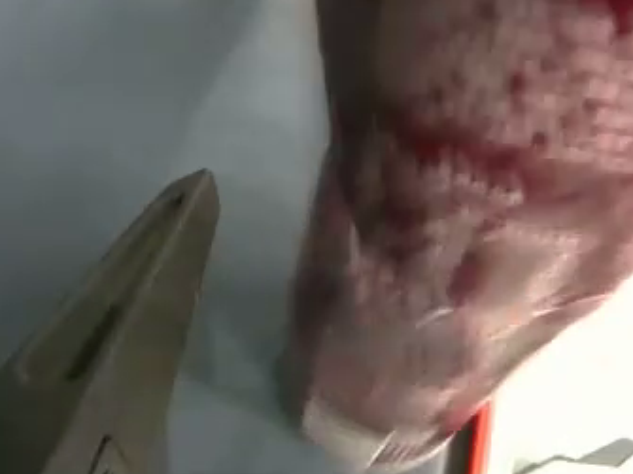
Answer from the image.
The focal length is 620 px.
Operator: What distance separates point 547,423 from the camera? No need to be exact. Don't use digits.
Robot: Eight hundred sixty-two millimetres.
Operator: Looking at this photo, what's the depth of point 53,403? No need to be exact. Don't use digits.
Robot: Seventy-nine millimetres.
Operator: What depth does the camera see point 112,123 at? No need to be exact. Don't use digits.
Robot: Two hundred seventy millimetres.
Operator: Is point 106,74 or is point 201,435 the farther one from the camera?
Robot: Point 106,74.
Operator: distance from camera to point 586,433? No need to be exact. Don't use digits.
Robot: Eight hundred fifty-two millimetres.
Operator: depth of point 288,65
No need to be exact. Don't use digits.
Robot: Two hundred eighty-six millimetres.
